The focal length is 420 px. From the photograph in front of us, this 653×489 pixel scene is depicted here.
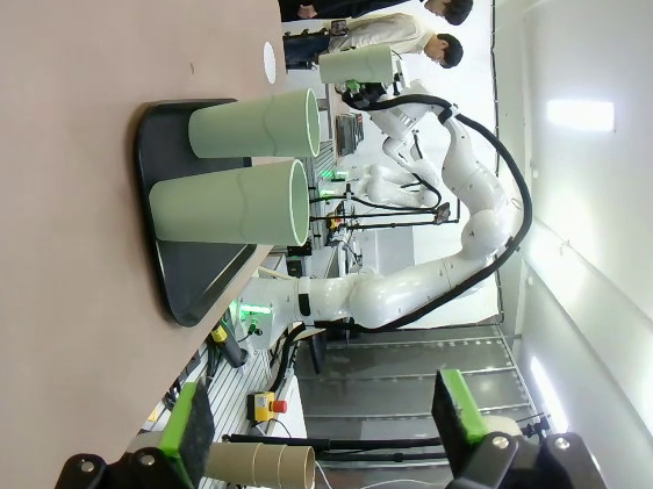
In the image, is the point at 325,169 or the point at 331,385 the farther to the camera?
the point at 331,385

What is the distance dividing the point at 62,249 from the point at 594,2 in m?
3.242

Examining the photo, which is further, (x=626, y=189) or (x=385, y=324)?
(x=626, y=189)

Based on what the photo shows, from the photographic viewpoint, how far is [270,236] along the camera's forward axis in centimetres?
39.4

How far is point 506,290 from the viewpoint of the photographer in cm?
444.4

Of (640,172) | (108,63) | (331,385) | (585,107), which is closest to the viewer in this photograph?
(108,63)

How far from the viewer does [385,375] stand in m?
4.435

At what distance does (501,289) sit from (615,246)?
215.6 cm

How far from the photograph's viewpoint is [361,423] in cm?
377.2

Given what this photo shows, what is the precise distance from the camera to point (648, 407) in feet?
6.200

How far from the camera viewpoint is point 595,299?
267.2 cm

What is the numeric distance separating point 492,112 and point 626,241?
204.2 centimetres

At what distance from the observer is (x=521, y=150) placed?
390.0 centimetres

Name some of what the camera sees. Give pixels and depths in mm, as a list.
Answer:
- cups (239, 200): 383 mm

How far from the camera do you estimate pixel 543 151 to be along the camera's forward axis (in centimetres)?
346.8

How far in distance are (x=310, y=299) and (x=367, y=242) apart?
1992 millimetres

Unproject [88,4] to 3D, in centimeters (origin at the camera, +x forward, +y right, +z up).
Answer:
(29.1, -21.4, 21.5)

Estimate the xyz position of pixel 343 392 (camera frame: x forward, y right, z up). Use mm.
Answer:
(4265, 176, -1563)
